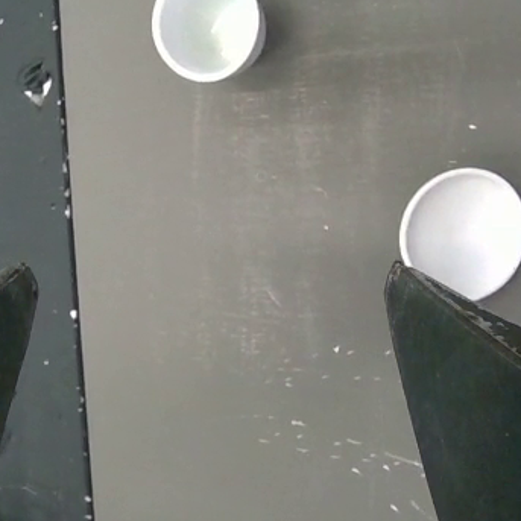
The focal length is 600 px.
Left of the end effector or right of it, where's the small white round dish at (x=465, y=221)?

Right, as far as I can tell.

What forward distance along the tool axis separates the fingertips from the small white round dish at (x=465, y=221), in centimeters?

6.5 centimeters or so.

